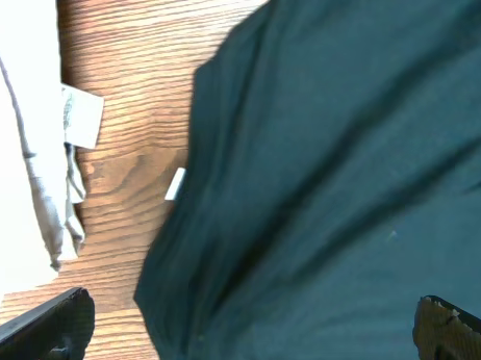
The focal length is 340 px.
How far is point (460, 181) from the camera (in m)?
0.256
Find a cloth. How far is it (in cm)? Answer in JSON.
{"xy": [383, 188], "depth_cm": 25.8}
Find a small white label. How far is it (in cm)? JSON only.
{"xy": [82, 104], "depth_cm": 23.3}
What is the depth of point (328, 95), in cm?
24.7
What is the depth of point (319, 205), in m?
0.260
